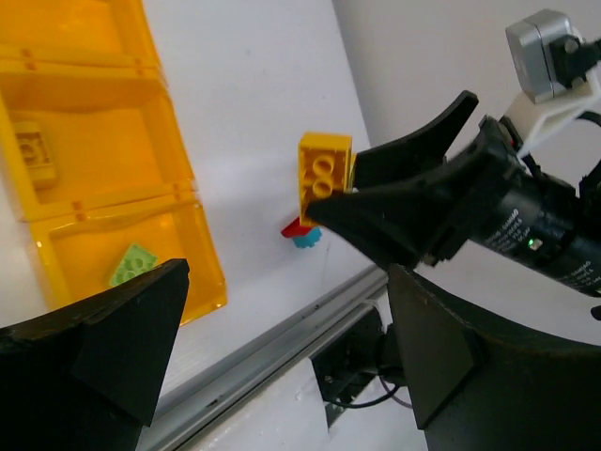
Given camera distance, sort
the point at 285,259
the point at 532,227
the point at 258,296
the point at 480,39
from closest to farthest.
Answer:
the point at 532,227
the point at 258,296
the point at 285,259
the point at 480,39

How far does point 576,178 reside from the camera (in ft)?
2.000

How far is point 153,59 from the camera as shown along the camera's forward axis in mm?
391

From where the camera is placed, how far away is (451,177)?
0.203 meters

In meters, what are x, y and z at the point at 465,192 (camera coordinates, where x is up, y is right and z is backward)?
(0.020, 0.092, -0.205)

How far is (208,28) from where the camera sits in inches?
20.07

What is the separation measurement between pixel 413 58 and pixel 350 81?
13.1 cm

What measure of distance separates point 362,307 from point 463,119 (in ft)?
1.559

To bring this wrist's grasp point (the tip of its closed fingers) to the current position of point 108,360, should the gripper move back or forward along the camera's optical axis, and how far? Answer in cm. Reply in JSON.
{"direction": "back", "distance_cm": 5.9}

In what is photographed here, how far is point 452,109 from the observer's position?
260 millimetres

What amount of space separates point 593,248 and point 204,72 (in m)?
0.467

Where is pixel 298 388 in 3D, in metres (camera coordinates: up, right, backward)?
(-0.228, -0.003, -0.524)

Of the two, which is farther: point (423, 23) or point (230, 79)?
point (423, 23)

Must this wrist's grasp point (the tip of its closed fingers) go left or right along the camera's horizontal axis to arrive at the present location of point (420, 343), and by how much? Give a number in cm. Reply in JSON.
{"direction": "right", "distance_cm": 4.1}

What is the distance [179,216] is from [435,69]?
22.79 inches

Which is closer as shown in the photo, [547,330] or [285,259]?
[285,259]

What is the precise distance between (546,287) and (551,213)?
21.97 inches

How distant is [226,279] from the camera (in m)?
0.471

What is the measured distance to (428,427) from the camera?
0.331 feet

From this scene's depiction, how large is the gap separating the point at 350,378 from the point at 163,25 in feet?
1.900

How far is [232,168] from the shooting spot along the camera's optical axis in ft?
1.659

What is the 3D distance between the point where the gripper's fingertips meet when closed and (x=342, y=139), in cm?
11.4

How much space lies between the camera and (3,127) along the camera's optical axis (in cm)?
26.1

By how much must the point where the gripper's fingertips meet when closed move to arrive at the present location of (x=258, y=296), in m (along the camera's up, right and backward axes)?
(-0.076, -0.051, -0.357)

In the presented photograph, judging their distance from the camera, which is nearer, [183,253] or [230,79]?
[183,253]

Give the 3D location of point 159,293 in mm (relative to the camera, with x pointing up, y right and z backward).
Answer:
(-22, -47, -122)

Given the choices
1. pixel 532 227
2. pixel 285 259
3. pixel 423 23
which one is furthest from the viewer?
pixel 423 23
